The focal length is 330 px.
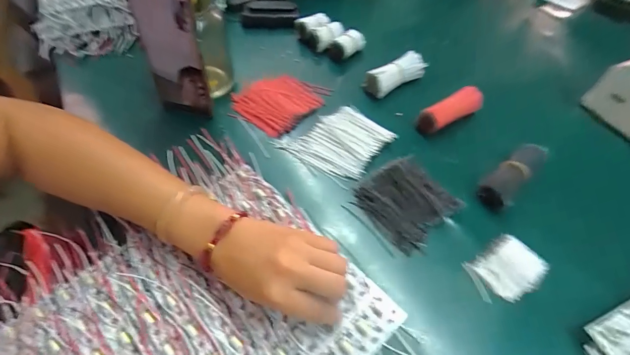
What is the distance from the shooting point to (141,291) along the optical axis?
1.002ft

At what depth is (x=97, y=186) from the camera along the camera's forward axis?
0.983 ft

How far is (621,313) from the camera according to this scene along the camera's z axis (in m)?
0.293

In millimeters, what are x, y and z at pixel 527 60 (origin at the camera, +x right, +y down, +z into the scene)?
(436, -240, 671)

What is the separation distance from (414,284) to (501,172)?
167 mm

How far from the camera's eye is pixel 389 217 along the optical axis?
0.366 meters

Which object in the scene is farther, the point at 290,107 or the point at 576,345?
the point at 290,107

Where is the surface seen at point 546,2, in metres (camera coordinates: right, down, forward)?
(0.425, -0.321, 0.601)

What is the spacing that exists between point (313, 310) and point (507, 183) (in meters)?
0.283

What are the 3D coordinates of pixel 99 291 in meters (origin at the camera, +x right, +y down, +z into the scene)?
(-0.202, 0.106, 0.307)

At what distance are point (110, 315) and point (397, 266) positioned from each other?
0.294m

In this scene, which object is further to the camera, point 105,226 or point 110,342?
point 105,226

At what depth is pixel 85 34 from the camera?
51.7 cm

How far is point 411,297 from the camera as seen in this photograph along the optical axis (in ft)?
1.239

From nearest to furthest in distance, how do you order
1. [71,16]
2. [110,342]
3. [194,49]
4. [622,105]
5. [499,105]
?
[110,342], [194,49], [622,105], [71,16], [499,105]

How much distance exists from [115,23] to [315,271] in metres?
0.518

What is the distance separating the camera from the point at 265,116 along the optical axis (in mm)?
447

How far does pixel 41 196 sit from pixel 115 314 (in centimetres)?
112.4

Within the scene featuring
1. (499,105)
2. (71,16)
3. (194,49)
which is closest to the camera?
(194,49)

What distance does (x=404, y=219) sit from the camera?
363 mm

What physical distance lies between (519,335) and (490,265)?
0.068 metres

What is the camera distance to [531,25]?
2.075ft

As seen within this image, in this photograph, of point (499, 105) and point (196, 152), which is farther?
point (499, 105)
